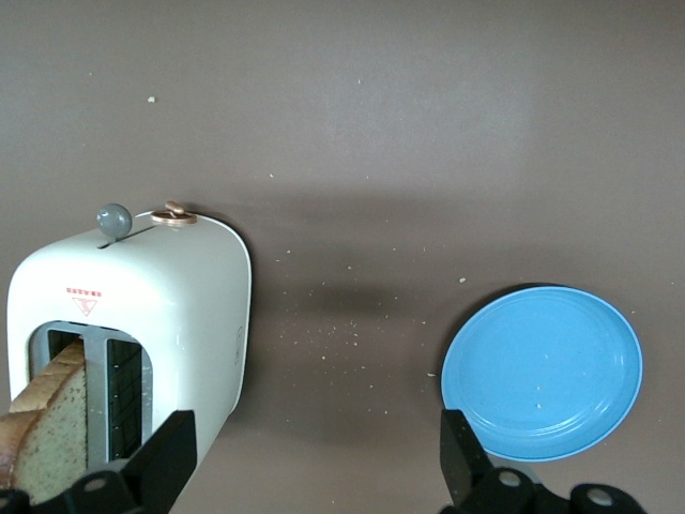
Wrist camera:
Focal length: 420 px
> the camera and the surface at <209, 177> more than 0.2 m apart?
Yep.
